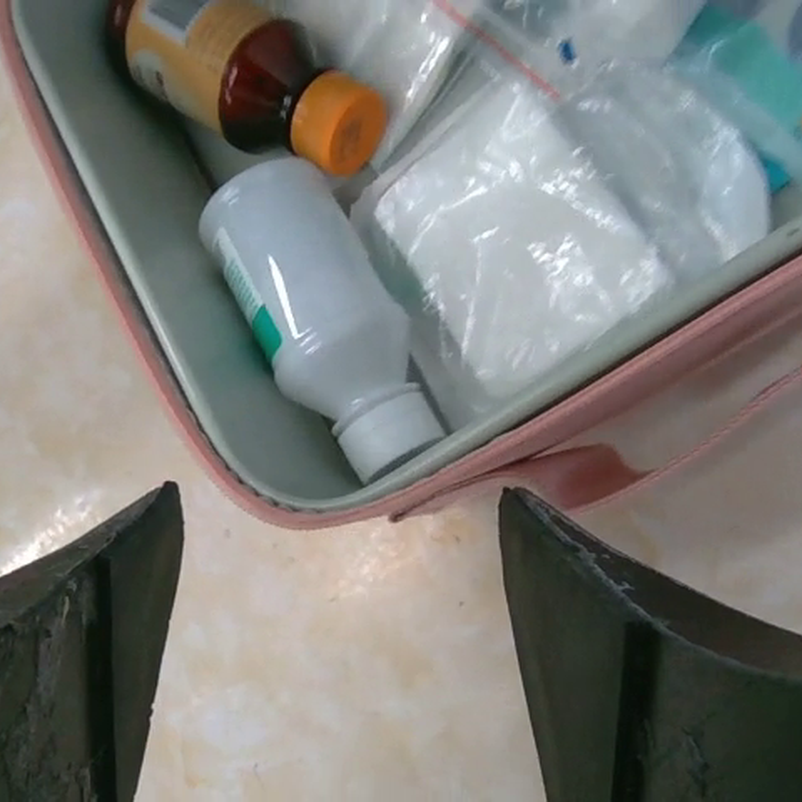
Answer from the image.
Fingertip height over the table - 10.0 cm
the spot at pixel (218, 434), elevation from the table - 9.7 cm
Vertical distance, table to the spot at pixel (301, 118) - 4.3 cm
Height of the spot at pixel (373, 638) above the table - 0.0 cm
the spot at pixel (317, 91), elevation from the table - 4.3 cm
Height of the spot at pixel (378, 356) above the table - 4.7 cm
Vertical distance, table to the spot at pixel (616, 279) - 1.9 cm
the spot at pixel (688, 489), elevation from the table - 0.0 cm
